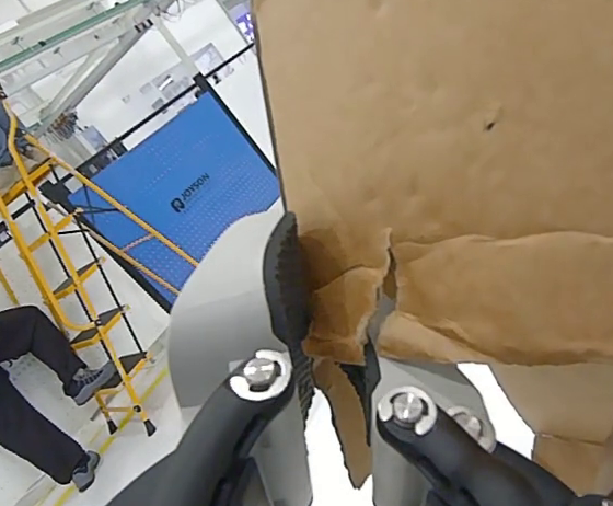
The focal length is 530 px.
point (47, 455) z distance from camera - 7.9 ft.
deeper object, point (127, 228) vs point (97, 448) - Point (127, 228).
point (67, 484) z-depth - 8.1 ft.
